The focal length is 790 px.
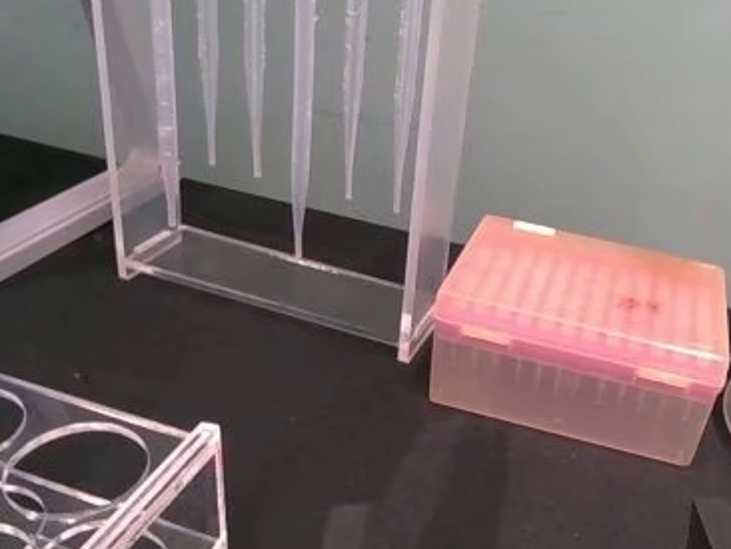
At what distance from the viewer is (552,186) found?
2.407 ft

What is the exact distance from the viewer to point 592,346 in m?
0.303

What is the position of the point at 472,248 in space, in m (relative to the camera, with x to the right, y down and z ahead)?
(0.048, -0.012, 0.347)

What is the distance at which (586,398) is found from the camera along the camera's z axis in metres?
0.314

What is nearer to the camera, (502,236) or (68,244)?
(502,236)

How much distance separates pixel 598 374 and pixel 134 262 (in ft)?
0.777

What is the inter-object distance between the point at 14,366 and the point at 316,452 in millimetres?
136

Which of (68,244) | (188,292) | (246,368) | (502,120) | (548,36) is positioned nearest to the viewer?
(246,368)

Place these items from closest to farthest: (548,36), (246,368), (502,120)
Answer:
1. (246,368)
2. (548,36)
3. (502,120)

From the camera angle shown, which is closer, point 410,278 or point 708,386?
point 708,386

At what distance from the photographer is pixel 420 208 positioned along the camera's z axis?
325 millimetres

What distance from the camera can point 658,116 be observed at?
669 millimetres

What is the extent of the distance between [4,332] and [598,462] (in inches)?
10.39

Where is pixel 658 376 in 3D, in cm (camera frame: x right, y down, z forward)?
(11.5, 4.0, 29.8)

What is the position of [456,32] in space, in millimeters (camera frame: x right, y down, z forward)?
(35, -94, 303)

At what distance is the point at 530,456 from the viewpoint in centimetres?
31.4

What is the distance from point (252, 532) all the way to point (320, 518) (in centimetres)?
2.4

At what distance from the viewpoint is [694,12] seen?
0.618 meters

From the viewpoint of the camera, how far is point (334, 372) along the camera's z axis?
353 millimetres

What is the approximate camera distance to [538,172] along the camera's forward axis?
732 millimetres

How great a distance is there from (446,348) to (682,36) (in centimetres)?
44.7

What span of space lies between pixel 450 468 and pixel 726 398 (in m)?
0.134
